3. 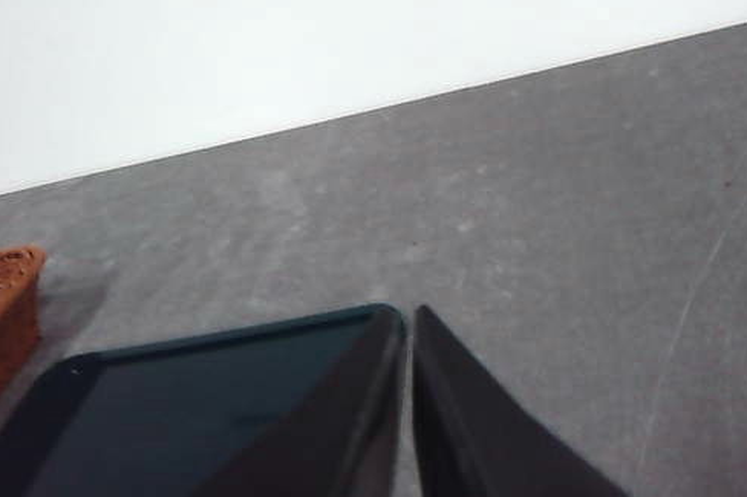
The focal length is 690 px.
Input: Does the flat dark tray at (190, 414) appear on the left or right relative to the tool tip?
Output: Left
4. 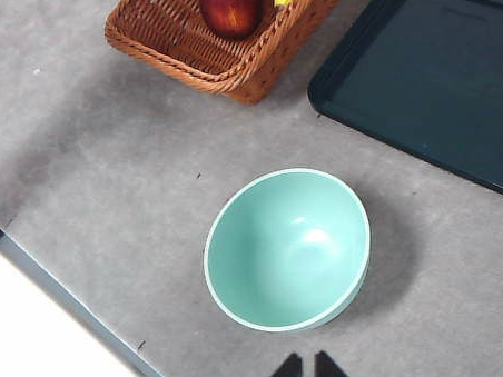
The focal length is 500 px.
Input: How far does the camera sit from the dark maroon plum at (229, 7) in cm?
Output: 46.7 centimetres
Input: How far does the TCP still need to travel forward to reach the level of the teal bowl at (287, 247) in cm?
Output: 27.1 centimetres
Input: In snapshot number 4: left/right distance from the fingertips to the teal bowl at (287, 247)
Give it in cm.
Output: 1.5 centimetres to the left
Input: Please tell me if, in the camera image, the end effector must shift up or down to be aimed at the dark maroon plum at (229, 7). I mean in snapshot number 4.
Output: Up
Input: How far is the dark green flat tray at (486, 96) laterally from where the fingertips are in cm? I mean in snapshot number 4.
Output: 14.2 centimetres to the right
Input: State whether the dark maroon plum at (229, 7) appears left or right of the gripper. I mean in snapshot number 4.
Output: Left
